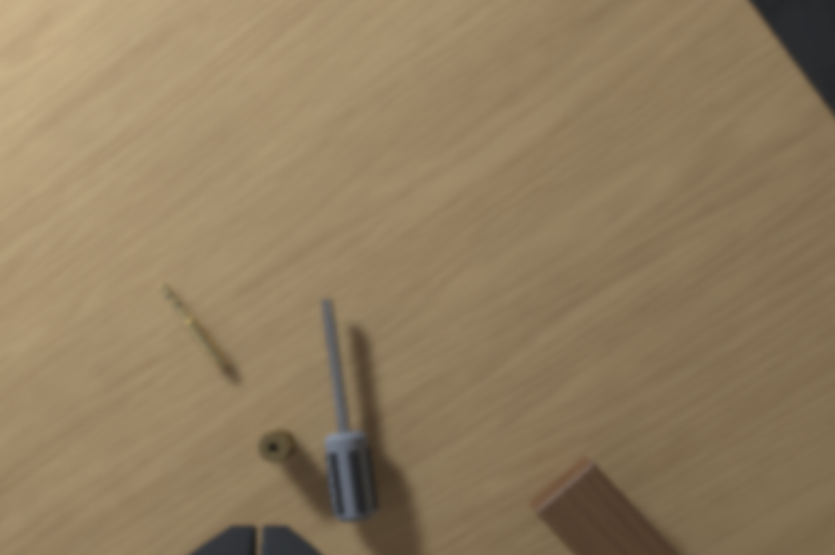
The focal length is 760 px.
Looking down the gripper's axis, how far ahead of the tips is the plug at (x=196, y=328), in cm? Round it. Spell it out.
thirty centimetres

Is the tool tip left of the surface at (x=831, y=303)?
yes

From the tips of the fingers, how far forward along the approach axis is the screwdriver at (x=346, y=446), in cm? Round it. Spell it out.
twenty-four centimetres

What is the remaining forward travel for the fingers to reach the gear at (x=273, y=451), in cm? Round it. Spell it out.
twenty-six centimetres

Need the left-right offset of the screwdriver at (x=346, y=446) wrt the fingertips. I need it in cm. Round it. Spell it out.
three centimetres right

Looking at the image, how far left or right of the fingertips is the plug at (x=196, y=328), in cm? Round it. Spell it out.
six centimetres left

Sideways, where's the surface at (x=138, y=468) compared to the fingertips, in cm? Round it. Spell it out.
ten centimetres left

